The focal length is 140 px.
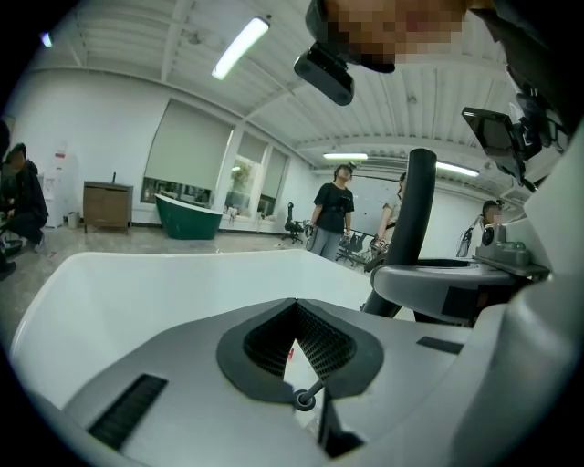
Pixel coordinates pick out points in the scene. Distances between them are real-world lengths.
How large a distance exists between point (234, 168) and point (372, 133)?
3.143 metres

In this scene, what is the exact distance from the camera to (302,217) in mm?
4910

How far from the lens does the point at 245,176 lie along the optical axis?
3.231 m

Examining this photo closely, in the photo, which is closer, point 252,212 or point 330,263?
point 330,263

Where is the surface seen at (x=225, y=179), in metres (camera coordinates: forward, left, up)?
(2.812, 1.538, 1.196)

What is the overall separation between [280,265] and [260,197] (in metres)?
3.184

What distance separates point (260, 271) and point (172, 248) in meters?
1.661

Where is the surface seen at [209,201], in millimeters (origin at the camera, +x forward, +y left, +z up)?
(2852, 1955, 715)

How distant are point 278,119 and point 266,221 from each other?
8.736 ft

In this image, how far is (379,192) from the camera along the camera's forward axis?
5.817ft

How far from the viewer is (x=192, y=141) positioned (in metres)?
2.084

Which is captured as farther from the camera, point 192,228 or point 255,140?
point 255,140

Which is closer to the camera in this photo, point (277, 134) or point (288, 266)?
point (288, 266)

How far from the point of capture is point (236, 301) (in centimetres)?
71.0

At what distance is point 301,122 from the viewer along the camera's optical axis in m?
2.545

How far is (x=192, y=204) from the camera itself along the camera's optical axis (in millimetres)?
2599

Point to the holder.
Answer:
(306, 399)

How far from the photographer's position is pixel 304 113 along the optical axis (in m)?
2.213
